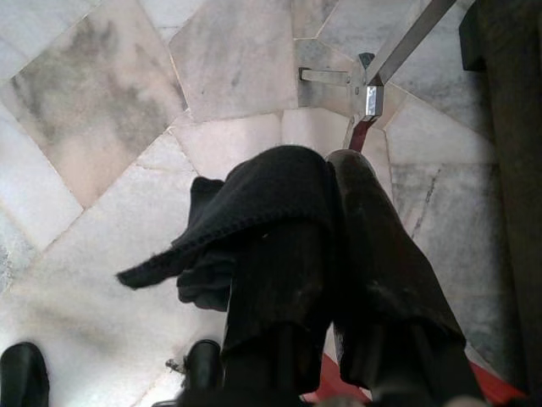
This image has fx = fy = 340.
Which object lies further away from the lens, the surface at (494, 146) or the surface at (461, 379)? The surface at (494, 146)
distance from camera to the surface at (268, 103)? In mm, please. 748 millimeters
What's the camera depth reading for the surface at (27, 150)? In mm, please. 676 millimeters
I'd like to know the distance between the surface at (38, 71) and the surface at (268, 103). In mm, please. 490 millimeters
How far back from the lens is the surface at (283, 78)? In mm, please. 762 millimeters
Could you work out the distance between the surface at (494, 146) and the surface at (461, 379)? In mm, please. 875 millimeters
Would the surface at (270, 116) be more than 1600 millimeters from the camera in this shot? Write 1 for yes and 0 for no. 0
